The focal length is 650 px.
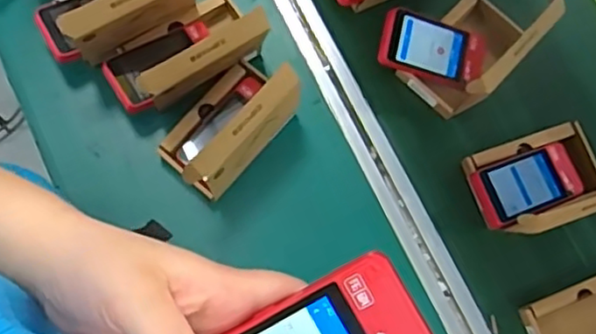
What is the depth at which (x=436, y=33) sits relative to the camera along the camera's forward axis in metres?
0.705

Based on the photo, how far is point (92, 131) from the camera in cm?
70.1

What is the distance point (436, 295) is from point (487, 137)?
188mm

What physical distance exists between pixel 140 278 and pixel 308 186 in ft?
1.390

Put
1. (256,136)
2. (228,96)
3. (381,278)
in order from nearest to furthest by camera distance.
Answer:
1. (381,278)
2. (256,136)
3. (228,96)

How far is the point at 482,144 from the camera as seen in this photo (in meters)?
0.728

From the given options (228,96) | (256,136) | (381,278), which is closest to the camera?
(381,278)

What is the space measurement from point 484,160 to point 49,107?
478mm

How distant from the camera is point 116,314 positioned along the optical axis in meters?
0.274

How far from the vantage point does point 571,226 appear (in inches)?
28.13

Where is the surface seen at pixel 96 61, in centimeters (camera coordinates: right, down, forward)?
(-21.7, -11.4, 69.7)

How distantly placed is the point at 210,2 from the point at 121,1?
126 millimetres

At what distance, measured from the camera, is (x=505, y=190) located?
0.684 metres

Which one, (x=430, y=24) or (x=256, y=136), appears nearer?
(x=256, y=136)

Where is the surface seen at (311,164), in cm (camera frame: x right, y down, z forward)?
(1.4, -0.2, 69.6)

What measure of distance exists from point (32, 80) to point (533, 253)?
22.92 inches

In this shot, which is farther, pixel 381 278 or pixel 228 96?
pixel 228 96

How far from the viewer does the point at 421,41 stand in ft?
2.298

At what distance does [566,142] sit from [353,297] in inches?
21.01

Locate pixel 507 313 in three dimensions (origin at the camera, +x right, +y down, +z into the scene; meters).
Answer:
(0.222, 0.156, 0.687)

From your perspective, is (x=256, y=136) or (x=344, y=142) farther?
(x=344, y=142)

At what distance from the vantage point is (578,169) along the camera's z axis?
28.57 inches

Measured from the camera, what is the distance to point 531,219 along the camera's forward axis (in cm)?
62.1
